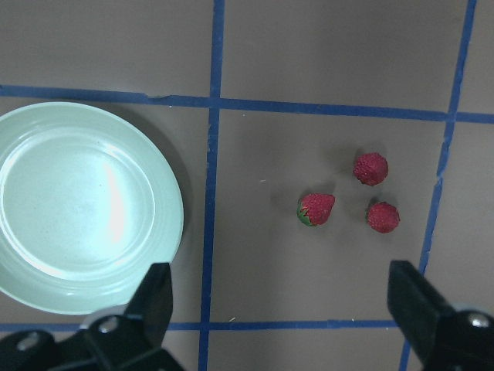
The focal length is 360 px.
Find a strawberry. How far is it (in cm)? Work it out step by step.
Location: (316, 205)
Endpoints: (297, 209), (330, 209)
Span in pixels = 330 - 297 = 33 px
Physical span ≈ 3.2 cm
Depth = focal length * physical span / span in pixels = 360 * 3.2 / 33 = 34.9 cm
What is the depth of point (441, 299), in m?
0.114
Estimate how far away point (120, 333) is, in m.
0.097
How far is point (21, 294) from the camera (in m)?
0.345
